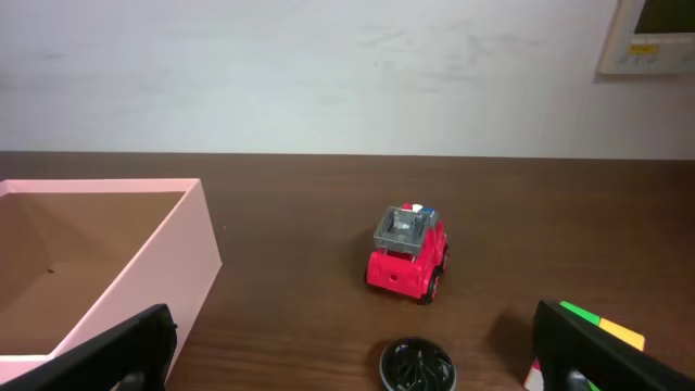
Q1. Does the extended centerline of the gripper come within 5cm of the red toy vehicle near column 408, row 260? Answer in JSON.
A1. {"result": false}

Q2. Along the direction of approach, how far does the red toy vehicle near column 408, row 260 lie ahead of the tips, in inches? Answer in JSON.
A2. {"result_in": 6.9}

